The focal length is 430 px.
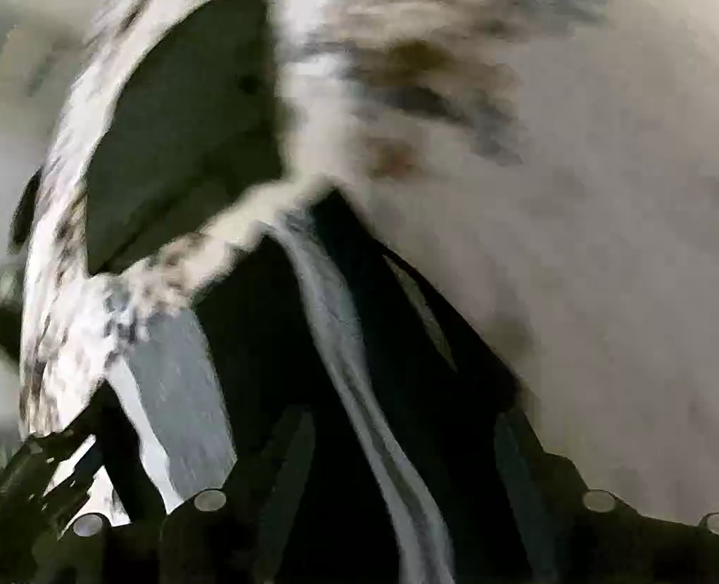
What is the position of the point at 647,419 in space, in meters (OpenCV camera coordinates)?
(0.121, 0.054, 0.146)

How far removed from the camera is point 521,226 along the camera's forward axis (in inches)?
7.58

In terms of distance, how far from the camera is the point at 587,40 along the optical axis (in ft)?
0.596

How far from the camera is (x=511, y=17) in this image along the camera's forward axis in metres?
0.210

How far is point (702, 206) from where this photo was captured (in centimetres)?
14.4

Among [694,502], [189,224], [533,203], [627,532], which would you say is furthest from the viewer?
[189,224]

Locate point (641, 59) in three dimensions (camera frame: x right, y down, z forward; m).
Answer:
(0.143, -0.124, 0.163)

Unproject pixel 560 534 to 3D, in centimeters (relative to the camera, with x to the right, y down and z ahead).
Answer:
(3.4, 4.2, 6.0)

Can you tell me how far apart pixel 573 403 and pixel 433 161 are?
0.144m

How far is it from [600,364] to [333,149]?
20.2 cm

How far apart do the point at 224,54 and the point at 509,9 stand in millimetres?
268

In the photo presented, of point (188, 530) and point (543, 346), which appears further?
point (543, 346)

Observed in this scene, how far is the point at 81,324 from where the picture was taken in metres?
0.498

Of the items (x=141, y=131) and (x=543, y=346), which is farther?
(x=141, y=131)

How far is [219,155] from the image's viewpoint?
0.325 metres

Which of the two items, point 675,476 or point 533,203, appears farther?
point 533,203

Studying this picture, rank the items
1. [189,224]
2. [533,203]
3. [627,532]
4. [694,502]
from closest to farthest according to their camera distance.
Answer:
[627,532]
[694,502]
[533,203]
[189,224]

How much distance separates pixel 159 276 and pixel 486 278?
301mm

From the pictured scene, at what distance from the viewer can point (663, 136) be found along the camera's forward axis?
157 millimetres

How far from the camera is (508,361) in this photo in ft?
0.603

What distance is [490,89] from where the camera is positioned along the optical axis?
0.691 feet

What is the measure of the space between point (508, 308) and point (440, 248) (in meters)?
0.047

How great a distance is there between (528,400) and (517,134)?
0.436ft
